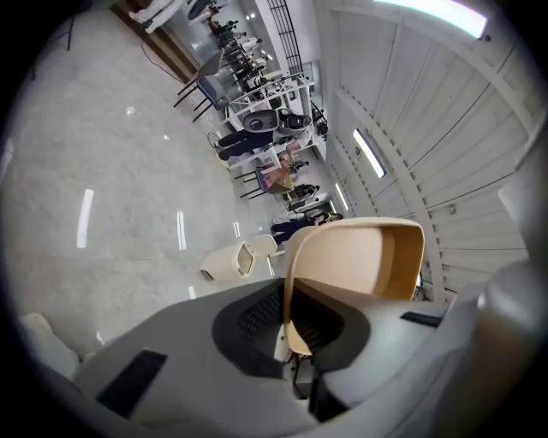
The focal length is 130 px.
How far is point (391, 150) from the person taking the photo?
1682mm

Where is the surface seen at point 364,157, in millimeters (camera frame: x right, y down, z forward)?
(2099, -1504, 2770)

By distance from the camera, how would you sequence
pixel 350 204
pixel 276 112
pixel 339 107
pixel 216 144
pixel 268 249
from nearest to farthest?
pixel 268 249
pixel 276 112
pixel 216 144
pixel 339 107
pixel 350 204

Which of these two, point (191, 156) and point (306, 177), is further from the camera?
point (306, 177)

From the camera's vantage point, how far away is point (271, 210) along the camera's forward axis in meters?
3.437

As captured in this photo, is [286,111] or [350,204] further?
[350,204]

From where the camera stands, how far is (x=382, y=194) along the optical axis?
266.6cm

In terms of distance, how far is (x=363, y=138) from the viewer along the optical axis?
6.564 feet

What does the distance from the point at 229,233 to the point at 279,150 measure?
3.198 metres

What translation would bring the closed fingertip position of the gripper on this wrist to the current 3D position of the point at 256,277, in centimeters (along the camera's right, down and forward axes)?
(-34.1, 76.6, 152.6)

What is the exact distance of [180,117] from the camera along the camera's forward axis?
106.0cm

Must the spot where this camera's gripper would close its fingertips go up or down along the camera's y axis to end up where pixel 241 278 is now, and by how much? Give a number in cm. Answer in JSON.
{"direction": "down", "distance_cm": 36.9}

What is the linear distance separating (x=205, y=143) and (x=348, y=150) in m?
3.738

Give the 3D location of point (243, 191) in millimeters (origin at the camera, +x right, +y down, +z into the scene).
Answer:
(-656, -457, 2189)

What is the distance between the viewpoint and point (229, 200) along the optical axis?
1678mm

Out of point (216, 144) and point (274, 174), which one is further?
point (274, 174)

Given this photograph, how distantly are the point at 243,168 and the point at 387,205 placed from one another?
341.9 centimetres

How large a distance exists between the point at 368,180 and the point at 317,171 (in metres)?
2.032

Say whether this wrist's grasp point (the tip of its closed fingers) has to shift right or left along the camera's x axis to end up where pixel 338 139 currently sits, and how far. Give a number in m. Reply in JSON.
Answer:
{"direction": "right", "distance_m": 1.863}

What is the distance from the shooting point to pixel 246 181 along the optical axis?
2.313 metres

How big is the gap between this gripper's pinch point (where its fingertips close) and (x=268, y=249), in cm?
93.3

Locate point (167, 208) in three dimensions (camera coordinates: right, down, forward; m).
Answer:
(-0.859, -0.067, 0.791)

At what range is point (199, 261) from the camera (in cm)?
93.2

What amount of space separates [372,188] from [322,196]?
1.905 m

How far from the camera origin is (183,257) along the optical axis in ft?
2.643

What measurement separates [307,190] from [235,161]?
2.904 meters

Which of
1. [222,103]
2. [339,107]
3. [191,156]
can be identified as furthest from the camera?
[339,107]
